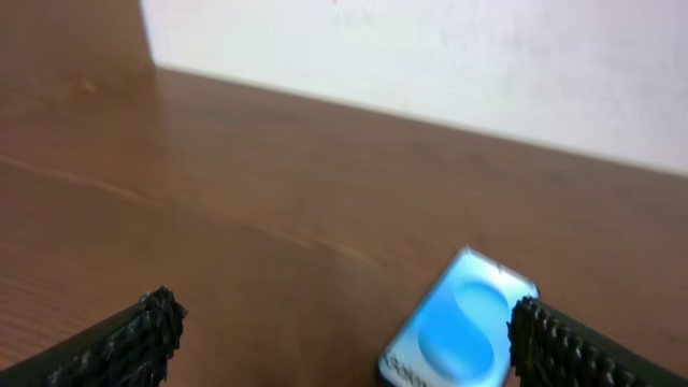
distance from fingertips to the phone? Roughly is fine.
19 centimetres
